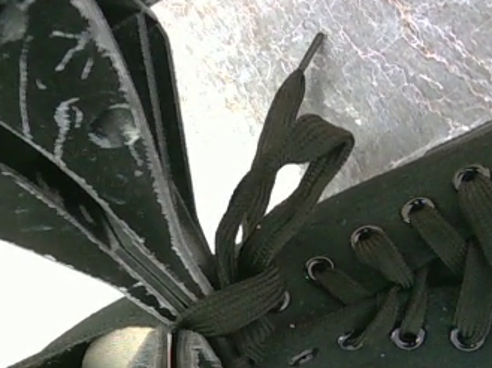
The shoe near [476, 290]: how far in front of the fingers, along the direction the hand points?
1.5cm
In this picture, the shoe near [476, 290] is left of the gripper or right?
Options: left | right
right
